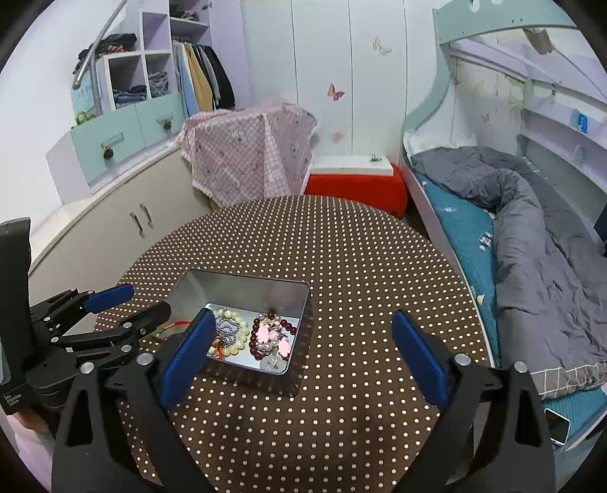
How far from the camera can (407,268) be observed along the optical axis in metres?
0.309

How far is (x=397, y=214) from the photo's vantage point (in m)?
1.531

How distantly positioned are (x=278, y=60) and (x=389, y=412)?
6.093 ft

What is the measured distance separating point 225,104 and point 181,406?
1.644 metres

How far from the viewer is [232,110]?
4.474ft

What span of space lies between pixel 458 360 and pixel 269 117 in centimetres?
112.2

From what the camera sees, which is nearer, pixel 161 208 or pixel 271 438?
pixel 271 438

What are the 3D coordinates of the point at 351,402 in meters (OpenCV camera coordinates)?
(0.045, 0.145, 0.181)

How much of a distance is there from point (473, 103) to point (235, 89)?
1.779 metres

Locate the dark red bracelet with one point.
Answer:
(273, 336)

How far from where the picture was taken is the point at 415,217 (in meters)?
1.482

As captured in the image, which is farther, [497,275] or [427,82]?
[427,82]

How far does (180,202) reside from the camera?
104.8 cm

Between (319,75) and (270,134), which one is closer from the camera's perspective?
(270,134)

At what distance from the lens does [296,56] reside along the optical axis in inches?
48.69

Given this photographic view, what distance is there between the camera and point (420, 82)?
1.195 meters

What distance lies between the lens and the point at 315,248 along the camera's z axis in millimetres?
358

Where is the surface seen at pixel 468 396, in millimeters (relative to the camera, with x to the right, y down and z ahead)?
(50, 45, 46)
